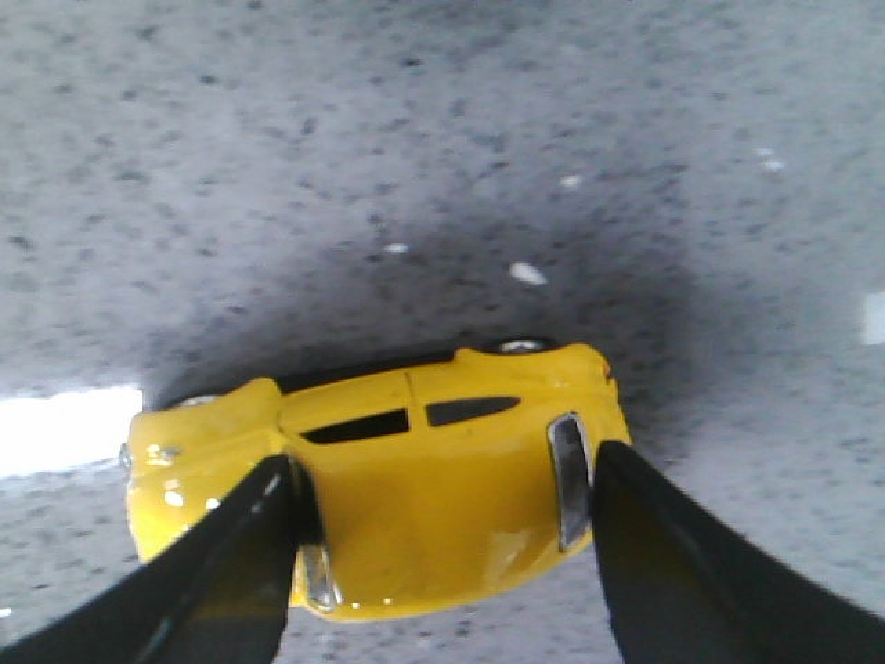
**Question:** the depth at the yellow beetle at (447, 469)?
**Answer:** 0.111 m

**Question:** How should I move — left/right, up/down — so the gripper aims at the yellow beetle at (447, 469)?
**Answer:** 0.001 m left, 0.009 m up

